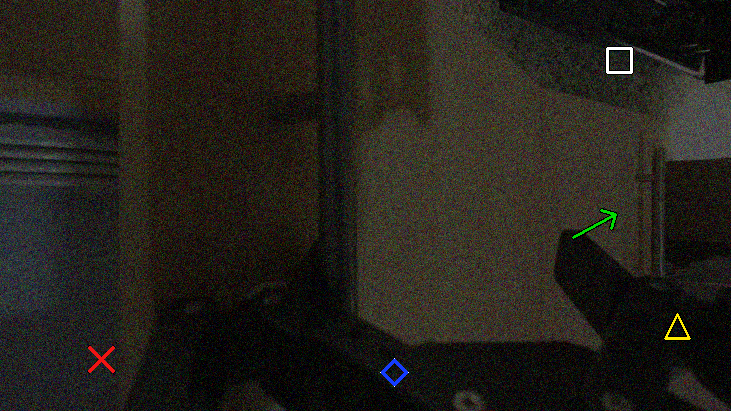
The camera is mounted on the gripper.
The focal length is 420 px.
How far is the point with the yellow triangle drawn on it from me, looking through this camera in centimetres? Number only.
9.3

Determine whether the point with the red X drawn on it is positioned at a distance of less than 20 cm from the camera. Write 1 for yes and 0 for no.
0

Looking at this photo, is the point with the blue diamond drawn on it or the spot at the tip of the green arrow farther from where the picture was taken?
spot at the tip of the green arrow

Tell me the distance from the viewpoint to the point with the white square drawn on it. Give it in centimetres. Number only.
109.5

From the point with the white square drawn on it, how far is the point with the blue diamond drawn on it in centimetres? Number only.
127.5

